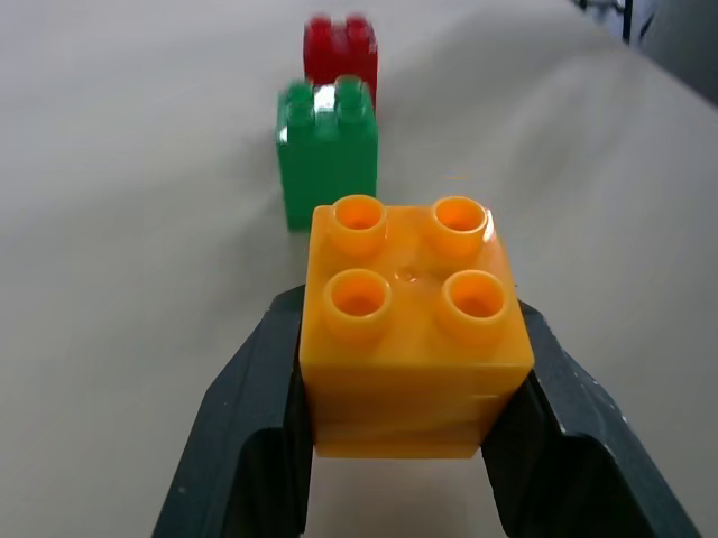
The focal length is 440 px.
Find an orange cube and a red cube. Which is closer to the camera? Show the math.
Orange cube: pixel (415, 346), depth ≈ 6.4 cm
Red cube: pixel (340, 49), depth ≈ 19.4 cm
Comparison: 6.4 < 19.4
Closer to the camera: orange cube
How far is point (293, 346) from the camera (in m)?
0.069
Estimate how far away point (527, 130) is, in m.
0.206
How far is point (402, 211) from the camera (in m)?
0.086
